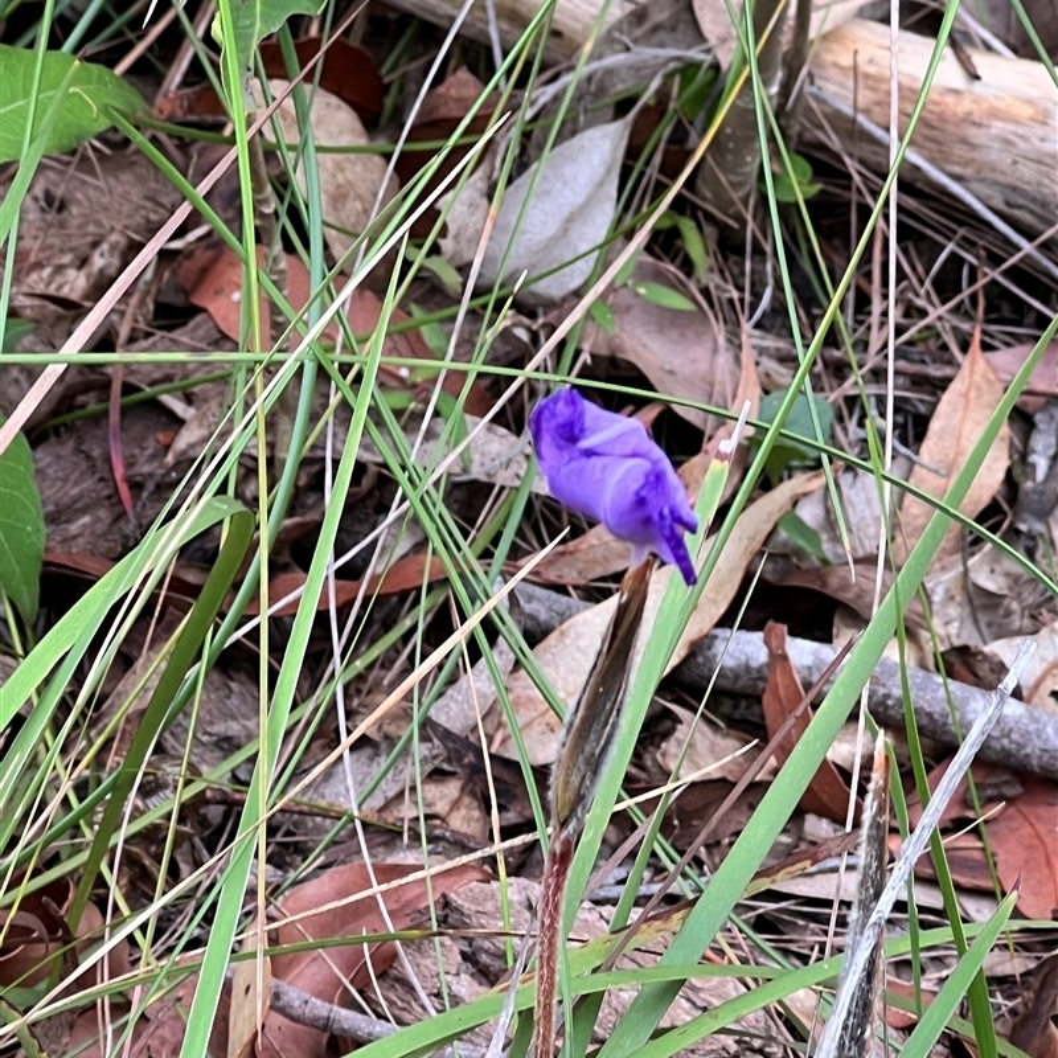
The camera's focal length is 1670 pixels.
| longest side of the purple flower at (614, 476) | 0.040 m. |
| object width the broad green leaf at (795, 429) | 0.027 m. |
| the eucalyptus leaf at (557, 216) measured width | 0.034 m. |
| d(the purple flower at (614, 476), the eucalyptus leaf at (557, 216)) | 0.259 m. |
| the purple flower at (614, 476) real width | 0.018 m. |
| farthest of the broad green leaf at (795, 429) and the purple flower at (614, 476) | The broad green leaf. |
